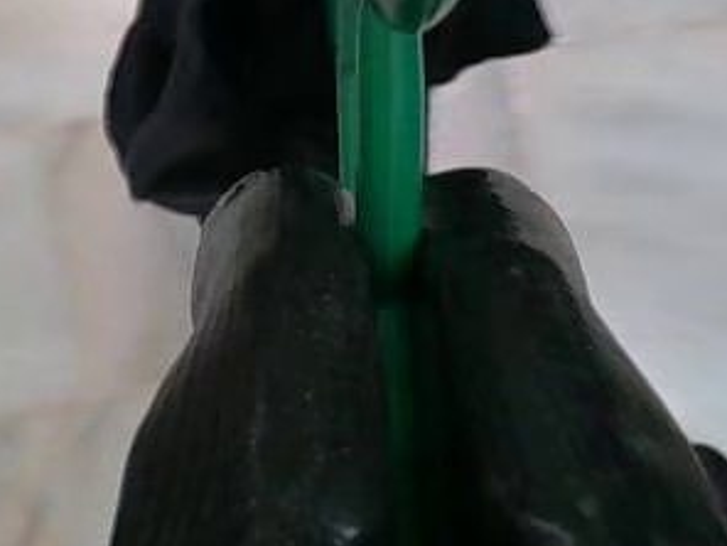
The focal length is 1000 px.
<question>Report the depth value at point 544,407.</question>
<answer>I'd estimate 6.3 cm.</answer>
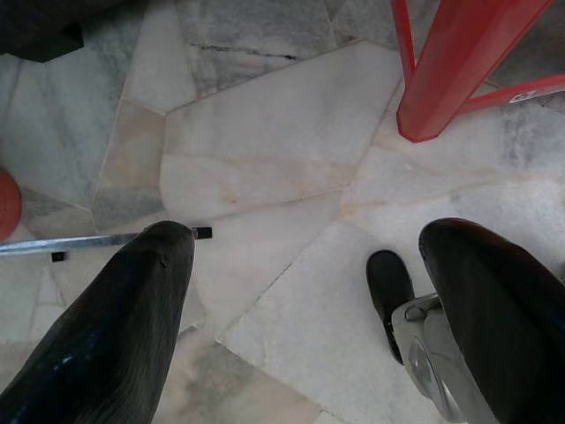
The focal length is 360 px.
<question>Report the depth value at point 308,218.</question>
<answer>I'd estimate 64.6 cm.</answer>
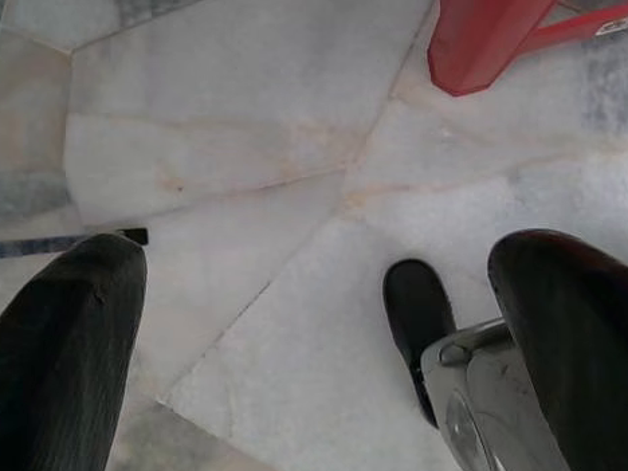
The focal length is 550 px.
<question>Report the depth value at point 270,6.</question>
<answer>I'd estimate 63.9 cm.</answer>
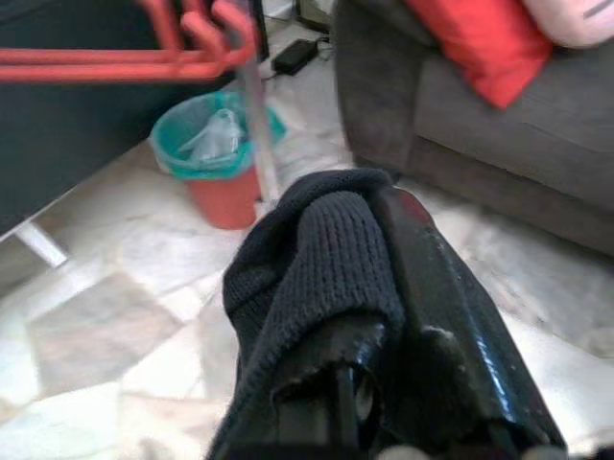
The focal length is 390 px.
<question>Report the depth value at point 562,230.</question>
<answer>I'd estimate 78.9 cm.</answer>
